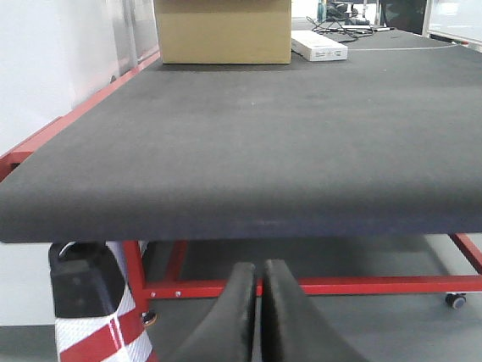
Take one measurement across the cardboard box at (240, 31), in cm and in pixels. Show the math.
Physical size ≈ 43.4 cm
Edges: (158, 31), (290, 31)
Size in the image = 290 − 158 = 132 px
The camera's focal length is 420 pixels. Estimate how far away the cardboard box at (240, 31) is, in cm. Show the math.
Distance = focal length × physical size / size in the image = 420 × 43.4 / 132 = 138.1 cm
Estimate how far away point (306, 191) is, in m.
0.585
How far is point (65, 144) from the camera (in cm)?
73.2
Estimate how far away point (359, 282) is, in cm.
134.7
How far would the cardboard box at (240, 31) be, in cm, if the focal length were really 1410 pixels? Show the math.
Distance = focal length × physical size / size in the image = 1410 × 43.4 / 132 = 463.6 cm
